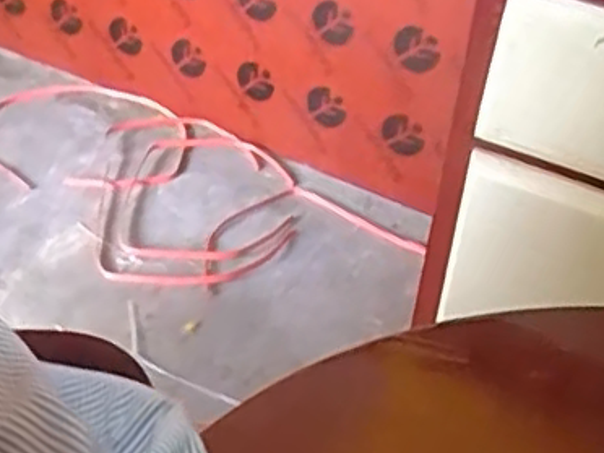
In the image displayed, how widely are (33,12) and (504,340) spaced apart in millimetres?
1267

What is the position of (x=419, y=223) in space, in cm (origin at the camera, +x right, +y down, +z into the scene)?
(18.1, -0.5, 139.1)

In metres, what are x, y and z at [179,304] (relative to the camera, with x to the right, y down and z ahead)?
(-0.168, 0.107, 1.231)

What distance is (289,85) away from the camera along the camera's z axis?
1.463 metres

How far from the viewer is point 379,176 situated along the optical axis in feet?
4.753

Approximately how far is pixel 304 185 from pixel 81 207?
36.3cm

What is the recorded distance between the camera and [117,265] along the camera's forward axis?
130.1cm

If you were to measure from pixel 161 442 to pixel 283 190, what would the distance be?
1113 mm

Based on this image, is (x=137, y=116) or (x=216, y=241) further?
(x=137, y=116)

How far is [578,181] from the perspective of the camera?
68.8 centimetres

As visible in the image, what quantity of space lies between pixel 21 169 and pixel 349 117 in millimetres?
554

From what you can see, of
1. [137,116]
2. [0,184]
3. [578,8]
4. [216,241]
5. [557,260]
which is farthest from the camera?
[137,116]

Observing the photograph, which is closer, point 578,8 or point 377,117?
point 578,8

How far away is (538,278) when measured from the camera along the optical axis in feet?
2.431

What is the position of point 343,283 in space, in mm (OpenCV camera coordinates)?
(58, 80, 1271)

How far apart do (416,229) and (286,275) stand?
0.223 meters

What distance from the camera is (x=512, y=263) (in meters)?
0.749

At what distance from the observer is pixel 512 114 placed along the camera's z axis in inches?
27.00

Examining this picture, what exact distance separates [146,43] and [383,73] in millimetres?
460

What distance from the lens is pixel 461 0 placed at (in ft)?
3.835

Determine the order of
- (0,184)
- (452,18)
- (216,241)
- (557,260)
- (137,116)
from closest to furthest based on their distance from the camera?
(557,260) → (452,18) → (216,241) → (0,184) → (137,116)

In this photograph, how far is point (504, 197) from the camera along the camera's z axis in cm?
72.4

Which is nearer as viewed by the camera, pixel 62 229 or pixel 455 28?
pixel 455 28
